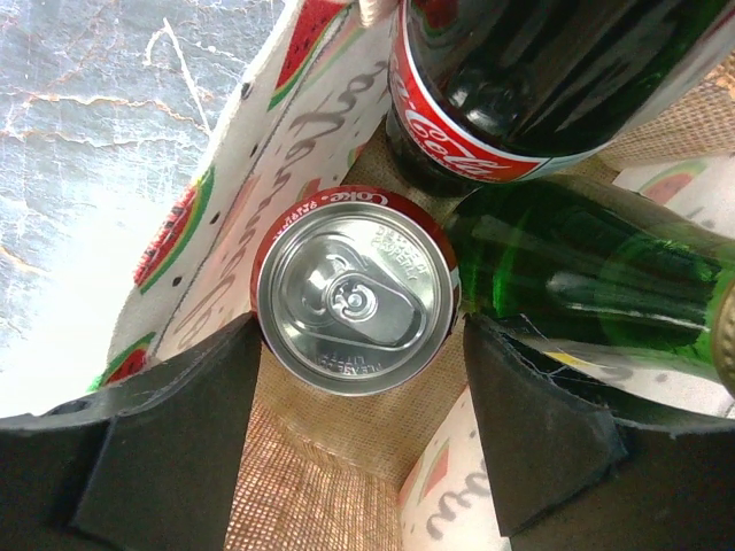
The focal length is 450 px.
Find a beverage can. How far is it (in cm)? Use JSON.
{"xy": [356, 286], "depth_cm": 12.5}
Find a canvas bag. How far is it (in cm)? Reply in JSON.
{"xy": [327, 459], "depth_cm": 23.4}
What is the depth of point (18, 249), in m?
0.245
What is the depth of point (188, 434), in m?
0.088
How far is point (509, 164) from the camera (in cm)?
10.1
